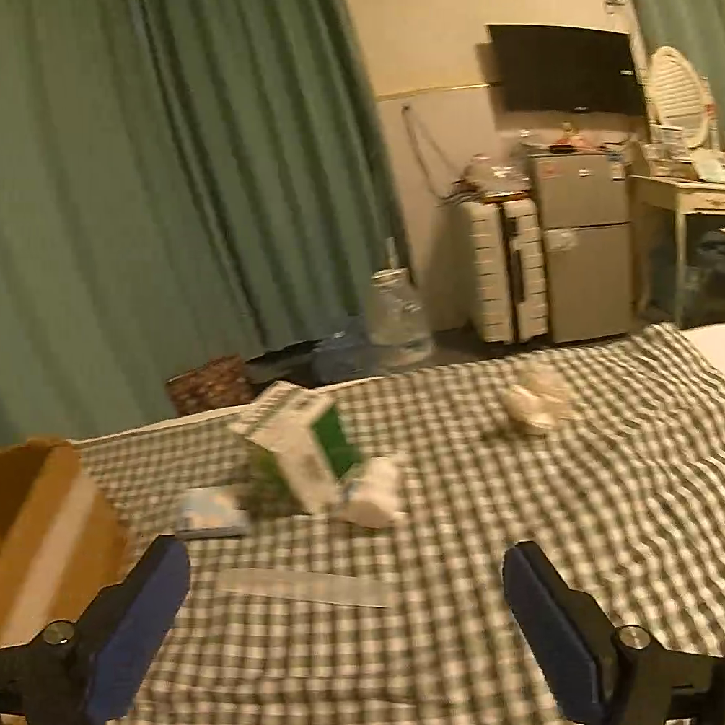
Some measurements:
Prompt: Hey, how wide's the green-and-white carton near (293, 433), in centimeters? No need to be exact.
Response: 9 centimeters

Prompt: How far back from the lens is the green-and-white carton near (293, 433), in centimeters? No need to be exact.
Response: 37 centimeters

